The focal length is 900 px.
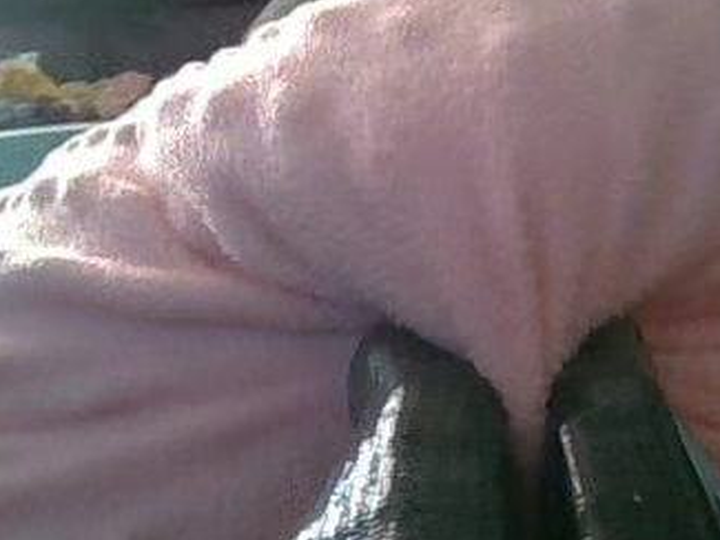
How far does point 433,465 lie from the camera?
0.07m

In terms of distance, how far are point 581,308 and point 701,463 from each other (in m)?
0.02

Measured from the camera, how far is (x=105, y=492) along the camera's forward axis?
100mm

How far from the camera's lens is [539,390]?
0.08 m

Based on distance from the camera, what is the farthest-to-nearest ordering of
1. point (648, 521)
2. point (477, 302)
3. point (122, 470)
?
point (122, 470)
point (477, 302)
point (648, 521)

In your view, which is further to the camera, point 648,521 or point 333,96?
point 333,96

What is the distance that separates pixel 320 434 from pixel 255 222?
0.03 m

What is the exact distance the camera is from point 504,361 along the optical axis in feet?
0.26

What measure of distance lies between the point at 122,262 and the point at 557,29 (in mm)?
63

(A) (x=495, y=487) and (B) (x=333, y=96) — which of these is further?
(B) (x=333, y=96)

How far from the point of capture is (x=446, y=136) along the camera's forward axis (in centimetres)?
9.0

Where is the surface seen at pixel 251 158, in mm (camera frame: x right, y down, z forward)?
(-12, -13, 107)

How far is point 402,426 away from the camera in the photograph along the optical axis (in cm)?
7.0

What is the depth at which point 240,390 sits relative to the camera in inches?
4.13

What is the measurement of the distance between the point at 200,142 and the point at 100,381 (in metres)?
0.03

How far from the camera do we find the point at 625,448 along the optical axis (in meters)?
0.07

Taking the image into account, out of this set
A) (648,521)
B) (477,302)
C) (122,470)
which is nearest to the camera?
(648,521)

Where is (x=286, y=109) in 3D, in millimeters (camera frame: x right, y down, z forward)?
(-8, -19, 106)

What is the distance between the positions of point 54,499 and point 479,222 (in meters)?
0.06

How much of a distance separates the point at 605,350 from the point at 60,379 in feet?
0.22

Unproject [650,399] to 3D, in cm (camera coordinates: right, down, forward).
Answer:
(2.3, 1.0, 7.0)

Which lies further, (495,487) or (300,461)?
(300,461)

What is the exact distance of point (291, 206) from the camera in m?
0.10
